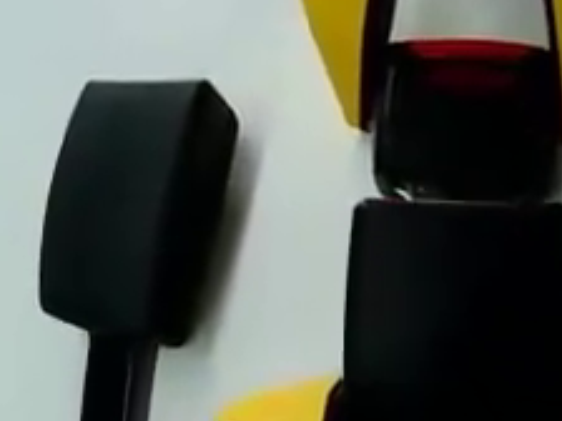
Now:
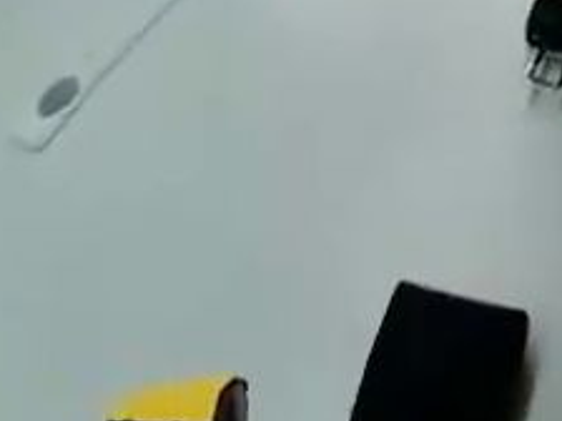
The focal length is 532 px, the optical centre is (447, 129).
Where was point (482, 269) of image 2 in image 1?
[206, 64]
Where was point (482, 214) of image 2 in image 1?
[211, 11]
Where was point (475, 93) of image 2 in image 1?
out of view
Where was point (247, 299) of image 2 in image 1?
out of view
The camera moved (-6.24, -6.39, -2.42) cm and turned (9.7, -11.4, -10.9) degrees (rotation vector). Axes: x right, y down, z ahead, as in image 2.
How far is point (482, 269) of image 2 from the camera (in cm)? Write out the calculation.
Same point in image 1: (206, 64)
Lens distortion: too large to triangulate
Depth ≈ 21.9 cm
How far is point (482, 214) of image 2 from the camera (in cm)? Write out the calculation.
Same point in image 1: (211, 11)
Lens distortion: too large to triangulate
Depth ≈ 23.7 cm
